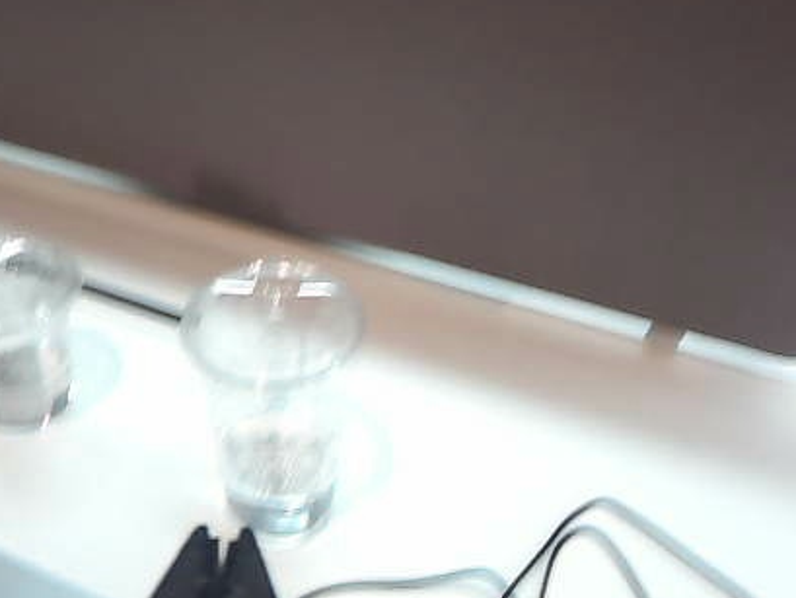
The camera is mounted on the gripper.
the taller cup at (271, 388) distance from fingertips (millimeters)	332
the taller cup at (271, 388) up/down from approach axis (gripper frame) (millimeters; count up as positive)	-209
